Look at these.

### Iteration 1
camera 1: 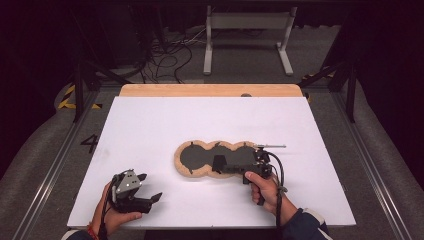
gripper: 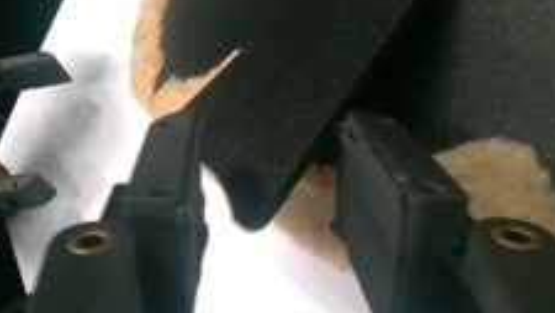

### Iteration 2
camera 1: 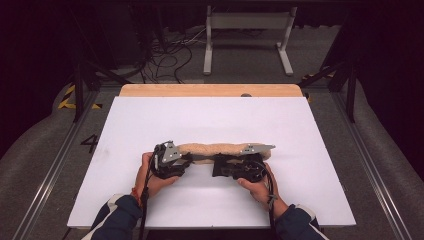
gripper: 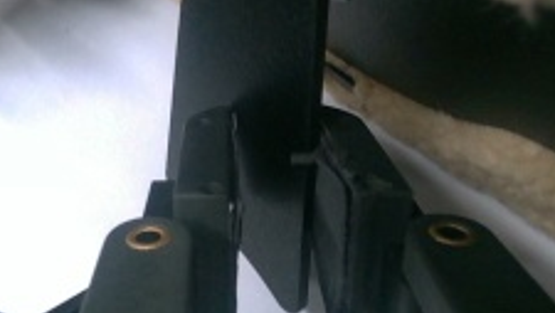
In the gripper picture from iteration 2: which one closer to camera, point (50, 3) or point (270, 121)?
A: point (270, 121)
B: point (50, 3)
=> A: point (270, 121)
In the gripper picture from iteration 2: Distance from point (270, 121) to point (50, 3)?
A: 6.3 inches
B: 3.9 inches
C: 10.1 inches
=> A: 6.3 inches
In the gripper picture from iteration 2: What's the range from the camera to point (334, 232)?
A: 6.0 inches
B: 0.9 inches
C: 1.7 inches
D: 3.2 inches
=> D: 3.2 inches
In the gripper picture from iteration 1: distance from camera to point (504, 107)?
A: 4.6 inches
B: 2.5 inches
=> A: 4.6 inches
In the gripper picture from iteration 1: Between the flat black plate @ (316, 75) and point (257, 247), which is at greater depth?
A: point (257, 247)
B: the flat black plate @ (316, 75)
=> A: point (257, 247)
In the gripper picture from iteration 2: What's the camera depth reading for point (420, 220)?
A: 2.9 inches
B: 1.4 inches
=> A: 2.9 inches
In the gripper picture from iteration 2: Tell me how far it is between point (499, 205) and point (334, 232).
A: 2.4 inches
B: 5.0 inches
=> A: 2.4 inches
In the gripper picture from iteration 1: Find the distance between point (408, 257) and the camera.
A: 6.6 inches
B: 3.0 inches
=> B: 3.0 inches
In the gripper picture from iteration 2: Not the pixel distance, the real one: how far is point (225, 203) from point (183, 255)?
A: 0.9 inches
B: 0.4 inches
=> B: 0.4 inches
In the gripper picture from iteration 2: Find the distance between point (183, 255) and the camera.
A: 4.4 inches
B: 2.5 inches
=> B: 2.5 inches
